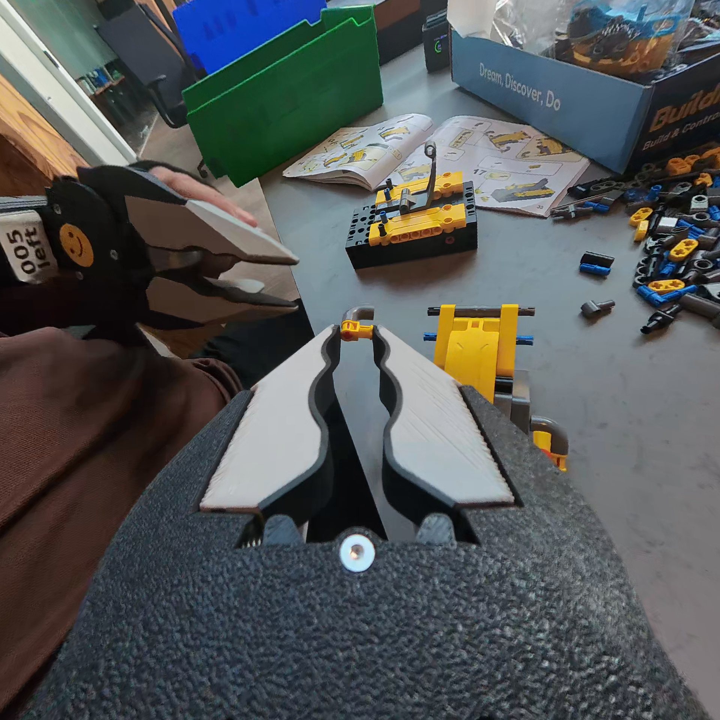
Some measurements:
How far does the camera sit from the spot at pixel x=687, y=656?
That's 103 millimetres.
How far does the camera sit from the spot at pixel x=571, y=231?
That's 220 millimetres.
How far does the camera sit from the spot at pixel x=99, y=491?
That's 193 millimetres.
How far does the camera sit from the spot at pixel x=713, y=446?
That's 131 millimetres.
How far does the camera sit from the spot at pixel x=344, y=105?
That's 447 millimetres.
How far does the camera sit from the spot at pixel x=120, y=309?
That's 206 millimetres.
